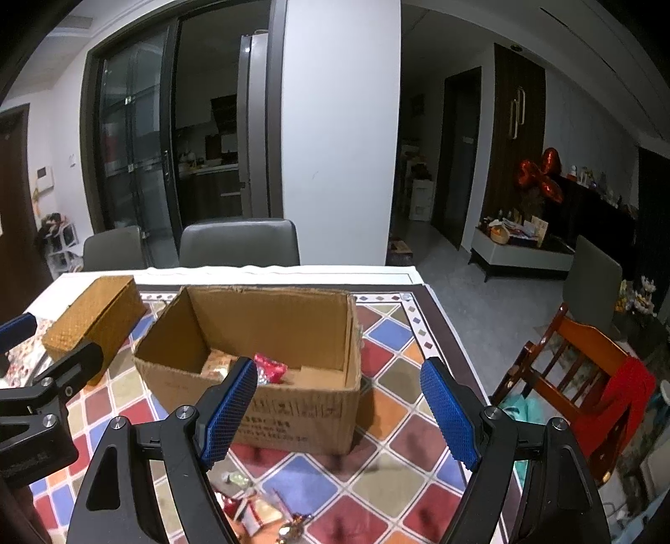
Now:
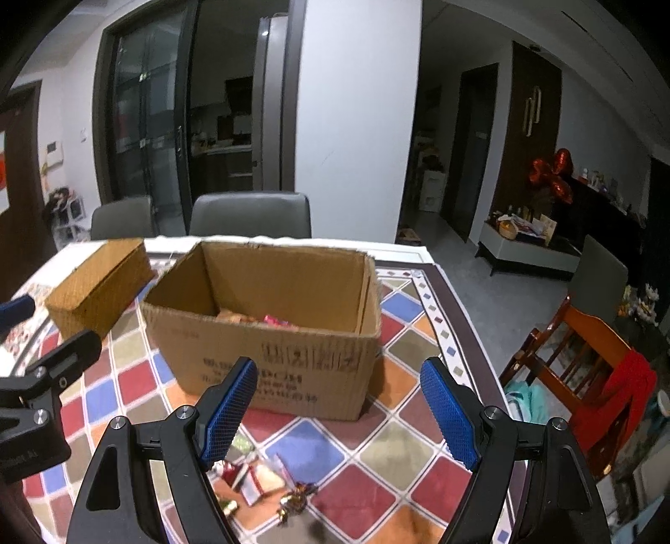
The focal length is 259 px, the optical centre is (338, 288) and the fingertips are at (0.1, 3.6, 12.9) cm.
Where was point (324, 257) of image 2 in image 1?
[307, 298]
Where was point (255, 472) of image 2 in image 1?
[254, 506]
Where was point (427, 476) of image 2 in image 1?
[418, 503]
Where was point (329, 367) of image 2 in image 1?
[313, 415]
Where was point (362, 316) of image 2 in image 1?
[348, 355]
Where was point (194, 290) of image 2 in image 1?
[183, 335]
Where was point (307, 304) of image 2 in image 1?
[295, 342]
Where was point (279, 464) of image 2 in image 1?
[276, 498]
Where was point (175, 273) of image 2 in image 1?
[164, 320]
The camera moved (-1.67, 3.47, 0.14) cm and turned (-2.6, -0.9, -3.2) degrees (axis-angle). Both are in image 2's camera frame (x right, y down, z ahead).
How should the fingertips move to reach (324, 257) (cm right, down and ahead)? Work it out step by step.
Same point in image 1: (307, 298)
Lens distortion: small
Corrected for the turn = (307, 298) rotated by (2.6, 0.9, 3.2) degrees = (311, 285)
Parallax in y = 285 − 257 = 28 px
Pixels from centre = 285 − 288 = -3 px
Depth = (focal length × move down − pixels from centre × move ahead) / parallax = (259 × 3.47 − (-3) × 0.14) / 28 = (898.73 − (-0.42)) / 28 = 899.15 / 28 = 32.1 cm
Right of the camera = (x − centre x) × depth / focal length = (324 − 338) × 32.1 / 259 = -1.7 cm
Down from the camera = (y − centre y) × depth / focal length = (257 − 288) × 32.1 / 259 = -3.8 cm
From the fingertips = (right, down, depth) − fingertips = (-1.7, -3.8, 32.1) − (0.1, 3.6, 12.9) = (-1.8, -7.4, 19.2) cm
Between the fingers? no
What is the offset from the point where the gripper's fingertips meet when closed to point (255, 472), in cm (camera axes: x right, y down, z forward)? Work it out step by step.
Same point in image 1: (254, 506)
Lens distortion: too large to triangulate
Estimated depth ≈ 20.9 cm
Right of the camera ≈ -8.7 cm
Down from the camera ≈ 19.2 cm
From the fingertips = (right, down, depth) − fingertips = (-8.7, 19.2, 20.9) − (0.1, 3.6, 12.9) = (-8.8, 15.6, 8.0) cm
Between the fingers? no
